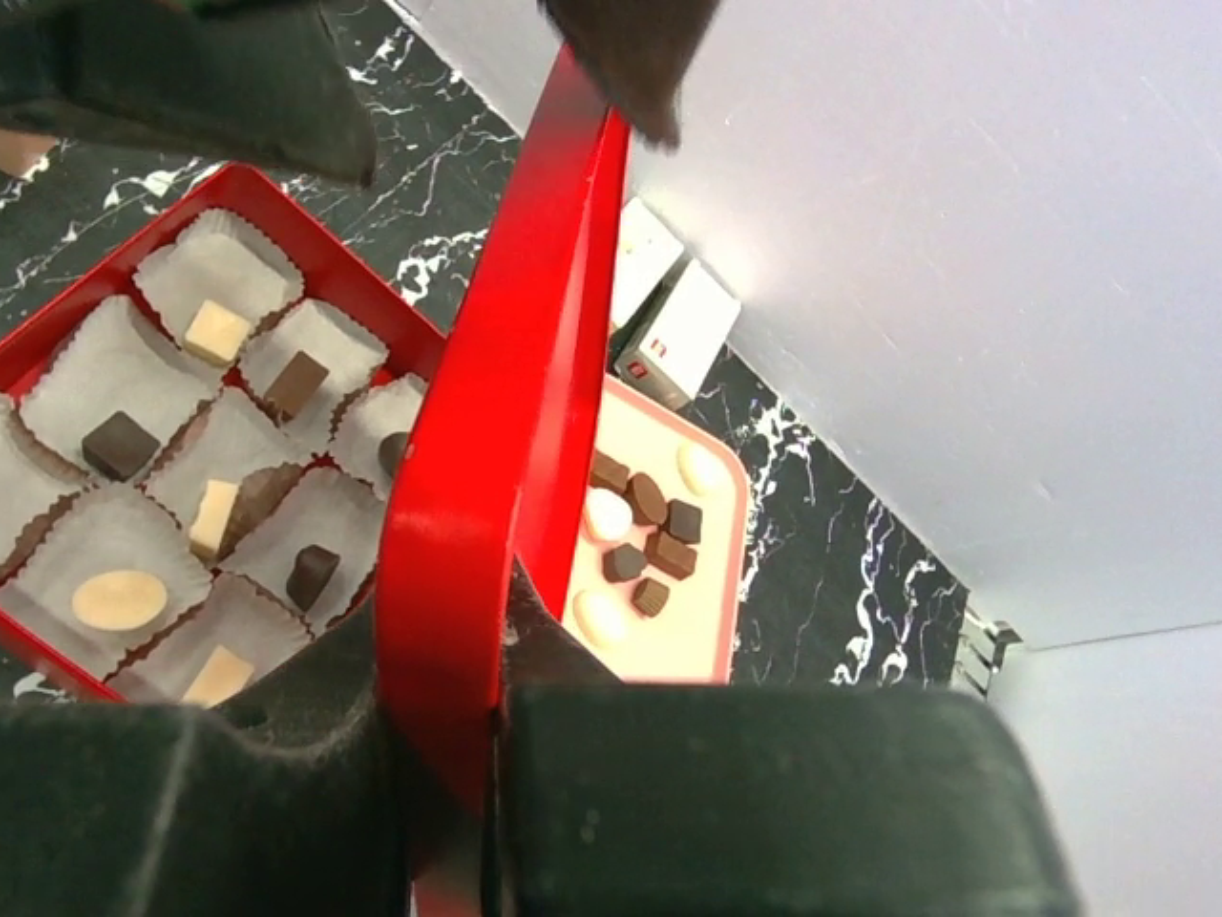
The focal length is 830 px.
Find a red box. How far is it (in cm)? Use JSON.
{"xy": [237, 190], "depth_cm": 44.8}
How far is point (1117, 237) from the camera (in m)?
0.490
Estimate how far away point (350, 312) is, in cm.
48.5
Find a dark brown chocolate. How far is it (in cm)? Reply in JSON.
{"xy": [119, 444], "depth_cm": 39.6}
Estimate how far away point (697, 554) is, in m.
0.578
